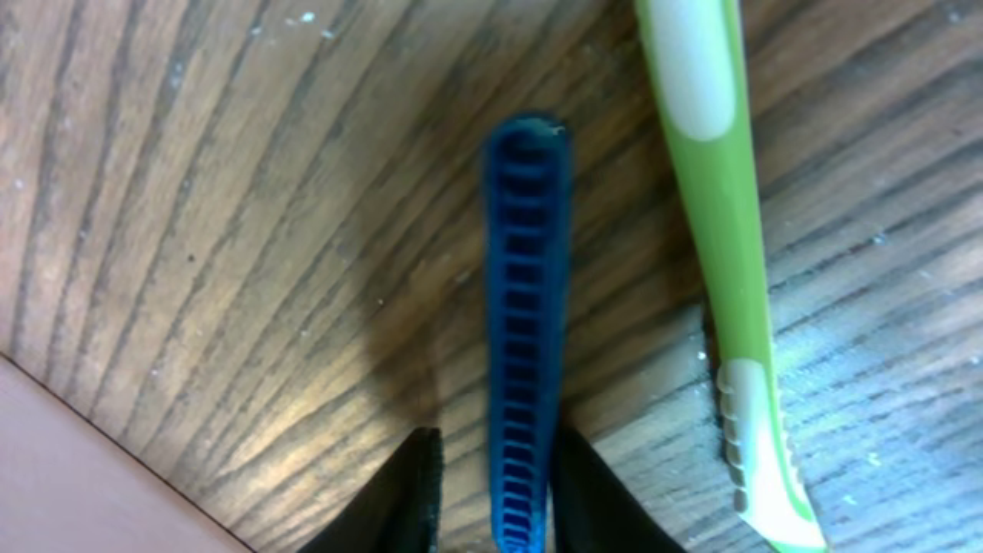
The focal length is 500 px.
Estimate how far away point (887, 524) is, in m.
0.087
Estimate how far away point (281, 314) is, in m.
0.098
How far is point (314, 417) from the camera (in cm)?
10.9
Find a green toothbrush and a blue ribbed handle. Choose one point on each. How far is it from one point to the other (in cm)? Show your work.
Green toothbrush: at (724, 200), depth ≈ 6.3 cm
Blue ribbed handle: at (522, 307), depth ≈ 7.3 cm
Gap across the image ≈ 2.9 cm
Depth gap = 7.3 − 6.3 = 1.0 cm
Distance = √(gap across the image² + depth gap²) = √(2.9² + 1.0²) = 3.1 cm
